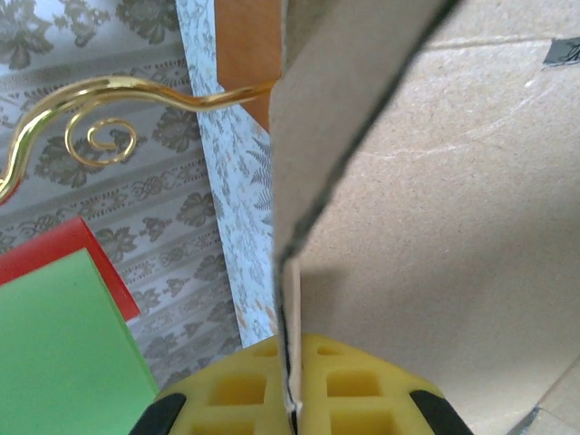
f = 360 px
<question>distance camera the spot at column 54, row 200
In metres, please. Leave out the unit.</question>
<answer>0.424</answer>
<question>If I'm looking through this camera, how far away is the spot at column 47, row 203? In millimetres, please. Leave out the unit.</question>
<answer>421</answer>
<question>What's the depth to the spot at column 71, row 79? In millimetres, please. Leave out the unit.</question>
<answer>370</answer>
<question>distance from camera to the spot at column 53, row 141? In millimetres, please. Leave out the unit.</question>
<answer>390</answer>
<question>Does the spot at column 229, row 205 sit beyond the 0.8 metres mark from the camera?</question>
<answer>no</answer>
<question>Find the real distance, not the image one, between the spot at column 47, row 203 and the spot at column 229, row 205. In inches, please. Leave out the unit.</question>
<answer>8.7</answer>
